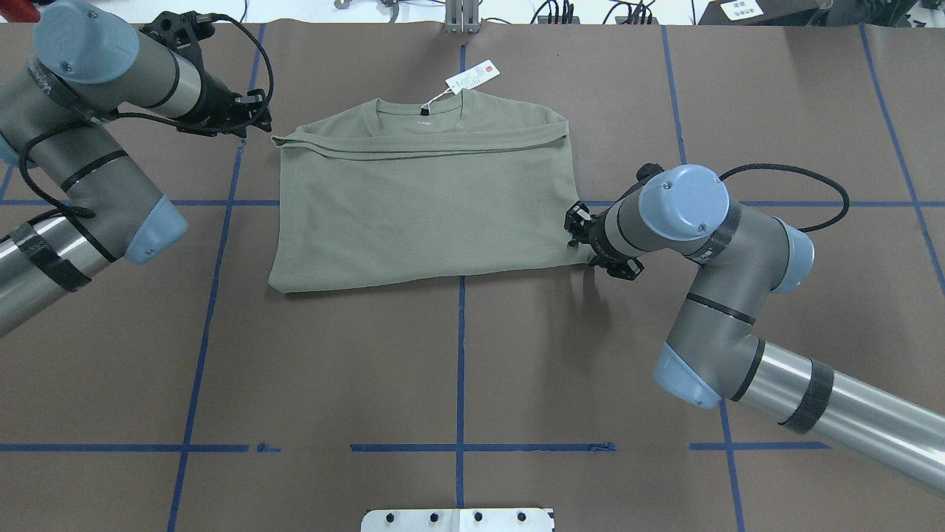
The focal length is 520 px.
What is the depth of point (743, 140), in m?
0.945
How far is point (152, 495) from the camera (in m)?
0.732
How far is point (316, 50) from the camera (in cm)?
102.0
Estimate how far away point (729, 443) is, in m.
0.763
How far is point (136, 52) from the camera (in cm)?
52.1
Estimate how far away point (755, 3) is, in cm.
111.3
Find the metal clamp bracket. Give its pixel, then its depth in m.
(393, 5), 1.189 m
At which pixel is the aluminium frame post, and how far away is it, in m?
(461, 16), 0.991 m
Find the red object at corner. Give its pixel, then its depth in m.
(14, 11), 1.119 m
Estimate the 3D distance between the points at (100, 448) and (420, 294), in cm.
51.4
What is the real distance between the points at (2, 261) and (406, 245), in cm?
49.7
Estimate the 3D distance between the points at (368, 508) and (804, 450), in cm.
64.1
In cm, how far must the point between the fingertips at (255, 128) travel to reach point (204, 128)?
14.0
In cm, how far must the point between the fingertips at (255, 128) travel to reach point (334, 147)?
14.4
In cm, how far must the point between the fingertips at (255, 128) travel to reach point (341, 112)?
18.9
